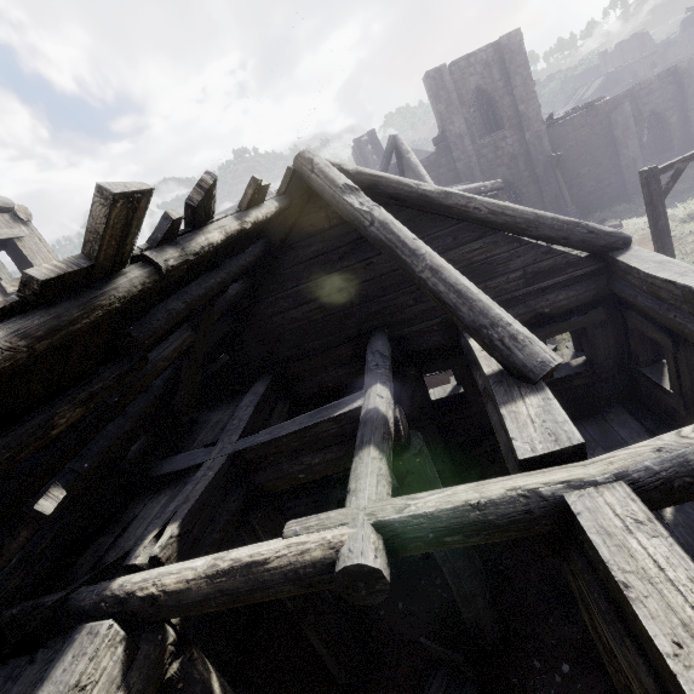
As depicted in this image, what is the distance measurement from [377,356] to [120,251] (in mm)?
4158

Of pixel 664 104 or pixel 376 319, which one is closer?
pixel 376 319

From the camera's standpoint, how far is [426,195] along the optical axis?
19.8 ft

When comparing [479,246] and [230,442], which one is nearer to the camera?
[230,442]

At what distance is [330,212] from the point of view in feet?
21.2

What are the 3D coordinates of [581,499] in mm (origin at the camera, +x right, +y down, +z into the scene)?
(1555, 1007, 2578)

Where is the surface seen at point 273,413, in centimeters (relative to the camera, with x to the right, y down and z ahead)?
(-129, 116, 686)

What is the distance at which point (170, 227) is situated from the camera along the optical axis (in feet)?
9.79

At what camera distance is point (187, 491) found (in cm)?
477

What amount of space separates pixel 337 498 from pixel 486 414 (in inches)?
138

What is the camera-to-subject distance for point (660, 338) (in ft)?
18.3

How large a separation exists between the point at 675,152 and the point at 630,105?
15.3 feet

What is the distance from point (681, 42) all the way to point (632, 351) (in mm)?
88440

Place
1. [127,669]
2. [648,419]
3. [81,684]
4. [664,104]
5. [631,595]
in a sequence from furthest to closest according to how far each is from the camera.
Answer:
[664,104], [648,419], [127,669], [81,684], [631,595]

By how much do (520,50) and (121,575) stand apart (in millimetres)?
30458

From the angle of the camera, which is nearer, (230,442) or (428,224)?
(230,442)

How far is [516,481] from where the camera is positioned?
286 cm

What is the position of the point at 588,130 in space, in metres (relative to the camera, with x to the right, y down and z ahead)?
(15.68, -14.12, 24.53)

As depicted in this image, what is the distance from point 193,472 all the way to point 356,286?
3904mm

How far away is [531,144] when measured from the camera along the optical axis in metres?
24.5

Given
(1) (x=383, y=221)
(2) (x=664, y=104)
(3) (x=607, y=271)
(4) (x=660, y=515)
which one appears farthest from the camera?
(2) (x=664, y=104)

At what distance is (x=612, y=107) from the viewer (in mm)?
24096

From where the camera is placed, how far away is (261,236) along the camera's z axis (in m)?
6.42
